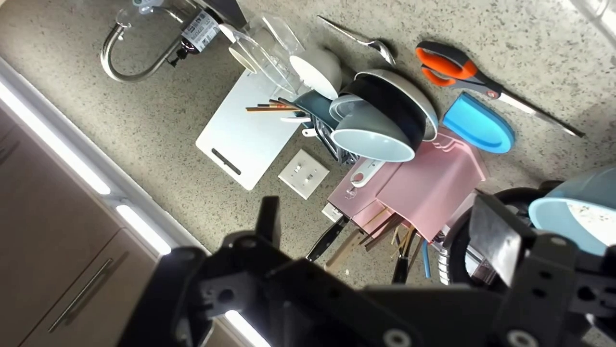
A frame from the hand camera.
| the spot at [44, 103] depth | 1225 millimetres |
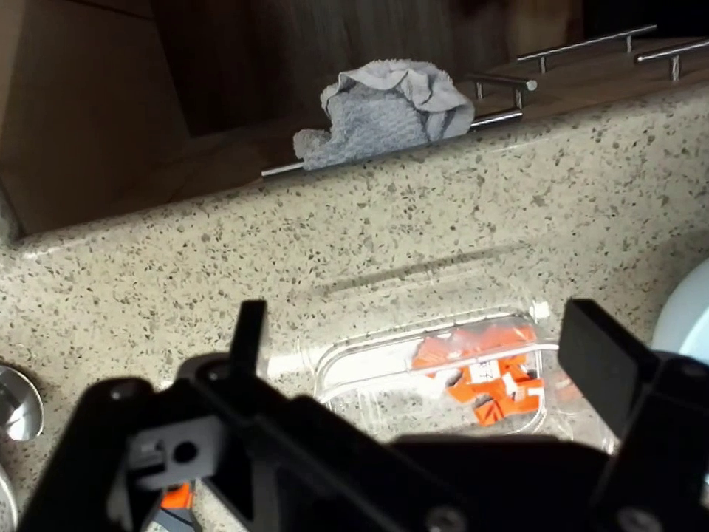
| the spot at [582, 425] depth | 423 millimetres |
